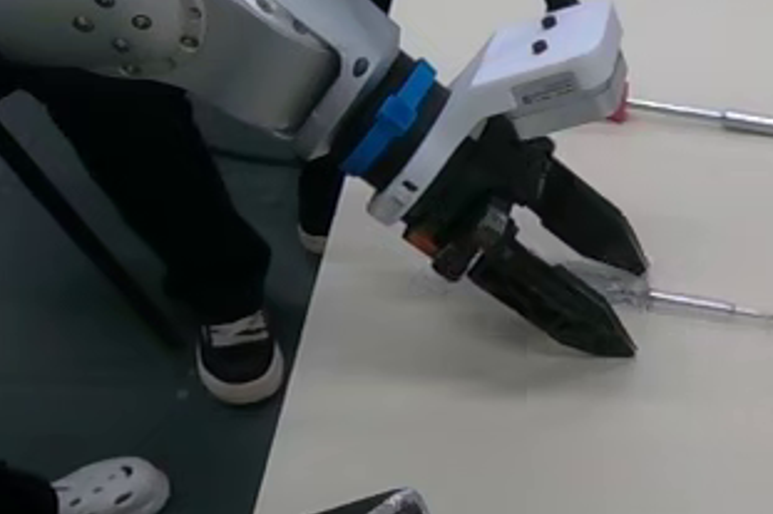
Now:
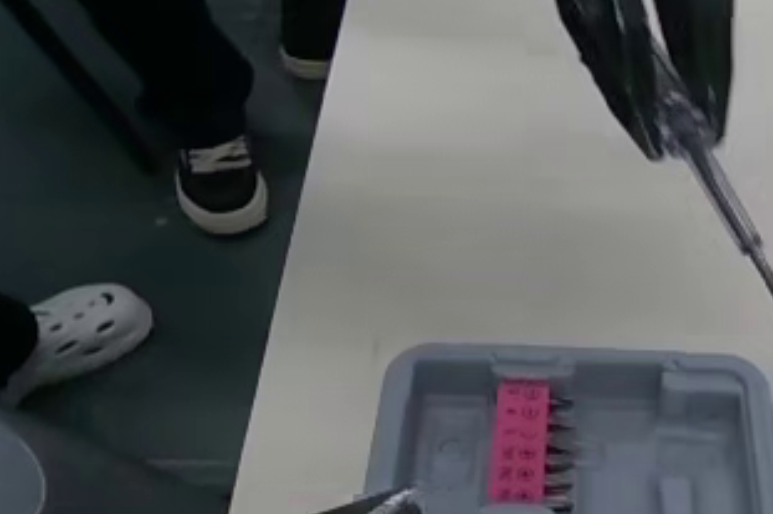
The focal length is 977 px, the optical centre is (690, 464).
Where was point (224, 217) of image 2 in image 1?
[242, 387]
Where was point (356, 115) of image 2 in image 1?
[343, 309]
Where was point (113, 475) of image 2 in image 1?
out of view
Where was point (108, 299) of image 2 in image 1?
[127, 472]
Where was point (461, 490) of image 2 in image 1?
out of view
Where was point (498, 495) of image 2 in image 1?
out of view
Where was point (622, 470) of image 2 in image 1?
out of view
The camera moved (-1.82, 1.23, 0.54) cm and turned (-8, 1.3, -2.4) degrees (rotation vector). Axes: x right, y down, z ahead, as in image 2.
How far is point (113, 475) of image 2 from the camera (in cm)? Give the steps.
In image 1: out of view, so can't triangulate
Depth ≈ 39.8 cm
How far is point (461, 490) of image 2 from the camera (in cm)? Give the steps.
In image 1: out of view, so can't triangulate
Depth ≈ 29.1 cm
